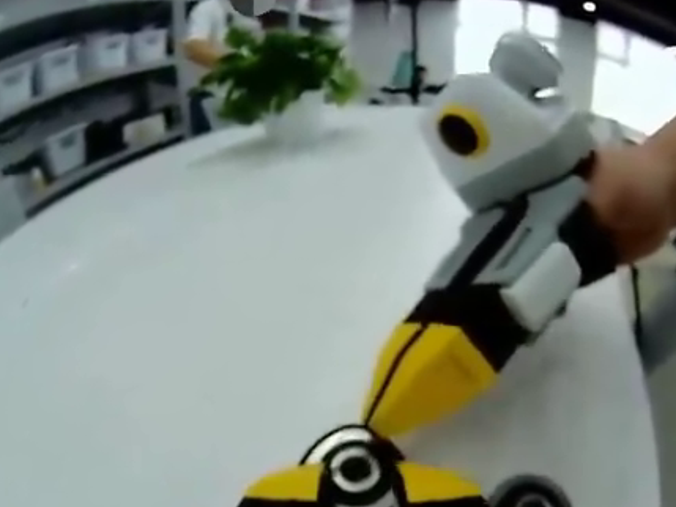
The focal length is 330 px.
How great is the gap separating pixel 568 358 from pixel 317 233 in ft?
0.81

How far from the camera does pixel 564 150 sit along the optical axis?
11.8 centimetres

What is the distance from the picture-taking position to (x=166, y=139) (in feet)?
6.77

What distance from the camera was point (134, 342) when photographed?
20.9 centimetres

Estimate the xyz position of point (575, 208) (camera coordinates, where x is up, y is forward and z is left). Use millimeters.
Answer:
(21, 105, -90)

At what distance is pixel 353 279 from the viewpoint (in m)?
0.26

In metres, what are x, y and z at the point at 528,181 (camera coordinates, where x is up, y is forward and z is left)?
(0.037, 0.138, -0.088)

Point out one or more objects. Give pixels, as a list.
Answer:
- dark outer band (341, 487)

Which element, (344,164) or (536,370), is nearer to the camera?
(536,370)

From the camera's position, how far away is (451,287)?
0.14m

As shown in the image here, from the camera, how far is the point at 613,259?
137mm

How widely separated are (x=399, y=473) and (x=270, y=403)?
92 mm

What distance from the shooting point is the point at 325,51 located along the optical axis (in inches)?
25.17

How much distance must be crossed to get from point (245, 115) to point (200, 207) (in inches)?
14.11

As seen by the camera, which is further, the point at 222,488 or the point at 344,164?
the point at 344,164

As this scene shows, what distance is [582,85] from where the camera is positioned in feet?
11.00

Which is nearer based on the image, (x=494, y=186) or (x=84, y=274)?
(x=494, y=186)

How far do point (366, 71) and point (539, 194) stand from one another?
16.818 ft
